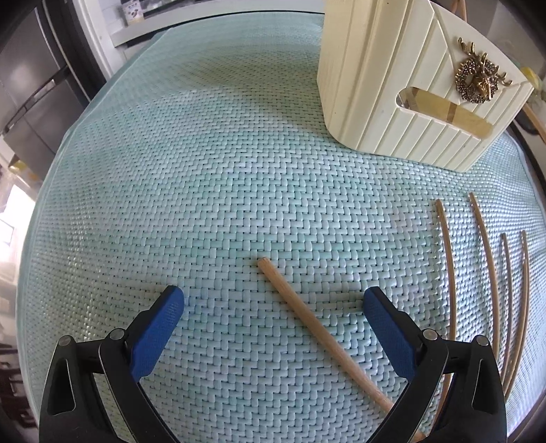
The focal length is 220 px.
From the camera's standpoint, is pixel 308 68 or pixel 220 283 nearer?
pixel 220 283

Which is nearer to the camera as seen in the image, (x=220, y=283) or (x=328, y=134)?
(x=220, y=283)

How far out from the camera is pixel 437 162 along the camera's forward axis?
13.3 cm

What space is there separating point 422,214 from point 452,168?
6.3 cm

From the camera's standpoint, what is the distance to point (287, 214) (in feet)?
0.429

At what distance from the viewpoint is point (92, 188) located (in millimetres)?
144

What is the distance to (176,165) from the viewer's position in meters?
0.148

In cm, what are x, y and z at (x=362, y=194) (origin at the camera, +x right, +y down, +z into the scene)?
(6.0, -1.8, 13.6)

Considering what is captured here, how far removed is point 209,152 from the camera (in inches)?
5.97

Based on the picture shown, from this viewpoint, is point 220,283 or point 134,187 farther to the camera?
point 134,187

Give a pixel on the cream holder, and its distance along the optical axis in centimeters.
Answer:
[396,83], 8.5 centimeters

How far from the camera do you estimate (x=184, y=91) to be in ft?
0.625

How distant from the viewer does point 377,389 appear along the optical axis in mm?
84

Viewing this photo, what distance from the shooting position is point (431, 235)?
0.122m

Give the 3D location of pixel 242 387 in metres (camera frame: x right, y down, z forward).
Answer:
(-0.016, 0.088, 0.090)

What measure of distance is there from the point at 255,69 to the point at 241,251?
8.37 inches

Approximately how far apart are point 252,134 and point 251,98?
5.1cm

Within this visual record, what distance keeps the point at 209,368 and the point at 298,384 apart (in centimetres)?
4.9
